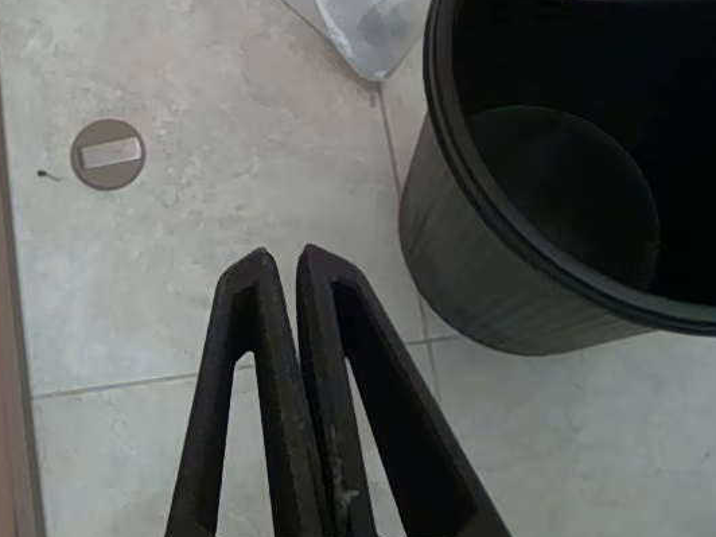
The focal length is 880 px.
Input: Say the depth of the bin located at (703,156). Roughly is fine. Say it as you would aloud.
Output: Sixty-six centimetres
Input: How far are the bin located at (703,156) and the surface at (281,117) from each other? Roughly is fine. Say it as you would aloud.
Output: Thirty-one centimetres
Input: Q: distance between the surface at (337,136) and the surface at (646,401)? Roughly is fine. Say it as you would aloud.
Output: Thirty-one centimetres
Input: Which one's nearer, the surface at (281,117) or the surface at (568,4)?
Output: The surface at (568,4)
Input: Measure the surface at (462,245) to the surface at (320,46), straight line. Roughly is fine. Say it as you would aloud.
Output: Thirty-two centimetres
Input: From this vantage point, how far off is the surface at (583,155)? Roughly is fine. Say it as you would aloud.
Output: Seventy-three centimetres
